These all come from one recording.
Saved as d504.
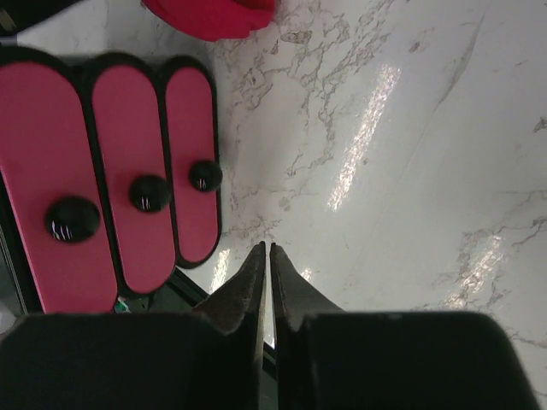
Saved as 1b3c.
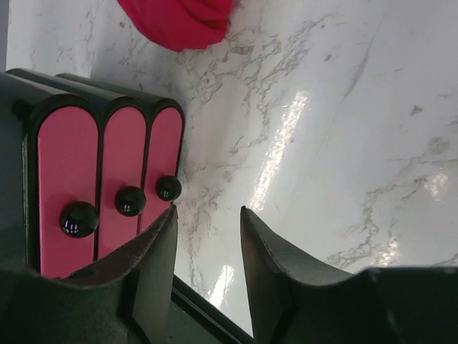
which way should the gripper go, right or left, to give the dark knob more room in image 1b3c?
Right.

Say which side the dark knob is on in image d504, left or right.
Left.

